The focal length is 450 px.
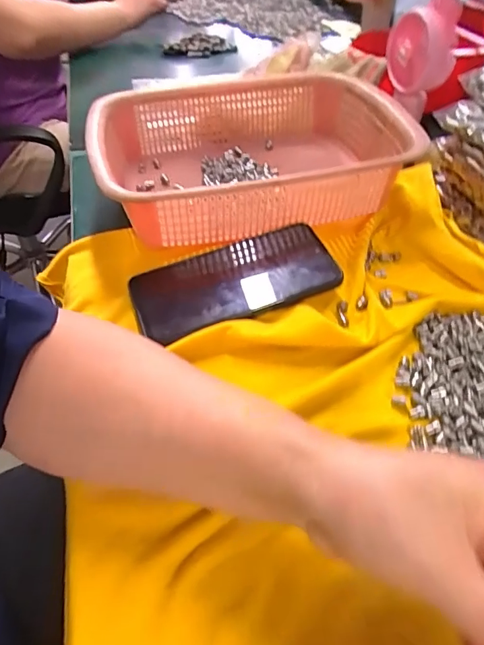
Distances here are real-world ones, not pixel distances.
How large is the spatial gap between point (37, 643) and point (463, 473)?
15.73 inches

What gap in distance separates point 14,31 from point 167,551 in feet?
2.95

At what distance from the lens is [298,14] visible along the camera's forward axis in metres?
0.95

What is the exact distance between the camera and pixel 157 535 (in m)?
0.25

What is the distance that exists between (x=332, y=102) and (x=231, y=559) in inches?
18.72

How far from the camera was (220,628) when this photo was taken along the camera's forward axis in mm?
221

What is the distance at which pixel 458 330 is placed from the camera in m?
0.35

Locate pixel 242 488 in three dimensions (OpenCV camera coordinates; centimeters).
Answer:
(0.0, 7.7, 21.1)

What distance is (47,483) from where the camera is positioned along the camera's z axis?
48.6cm

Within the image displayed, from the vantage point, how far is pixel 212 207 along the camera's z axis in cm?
37.2

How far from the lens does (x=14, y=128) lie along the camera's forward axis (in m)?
0.87

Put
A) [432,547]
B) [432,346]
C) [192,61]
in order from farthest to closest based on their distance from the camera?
[192,61], [432,346], [432,547]

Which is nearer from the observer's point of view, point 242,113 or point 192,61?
point 242,113

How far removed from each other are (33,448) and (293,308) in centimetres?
20.2

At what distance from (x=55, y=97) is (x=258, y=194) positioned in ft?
2.88

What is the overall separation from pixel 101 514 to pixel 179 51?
2.696 feet

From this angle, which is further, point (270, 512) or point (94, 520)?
point (94, 520)

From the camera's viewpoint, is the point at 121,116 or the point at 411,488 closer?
the point at 411,488

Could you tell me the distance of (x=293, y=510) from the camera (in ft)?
0.67

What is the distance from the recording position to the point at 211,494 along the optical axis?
22.4 cm

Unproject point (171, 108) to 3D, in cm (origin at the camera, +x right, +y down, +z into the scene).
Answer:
(-8.0, -24.1, 51.0)

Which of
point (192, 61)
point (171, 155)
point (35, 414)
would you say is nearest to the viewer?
point (35, 414)

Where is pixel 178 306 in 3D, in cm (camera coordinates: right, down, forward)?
(-5.0, -1.3, 35.3)
